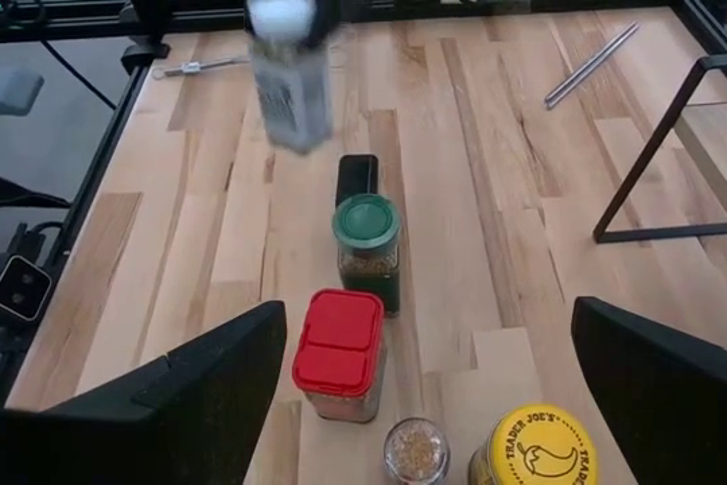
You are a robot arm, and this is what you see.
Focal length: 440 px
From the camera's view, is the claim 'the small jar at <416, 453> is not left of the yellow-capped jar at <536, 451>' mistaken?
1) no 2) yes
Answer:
2)
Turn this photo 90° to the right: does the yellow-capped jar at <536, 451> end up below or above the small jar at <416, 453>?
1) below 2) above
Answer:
1)
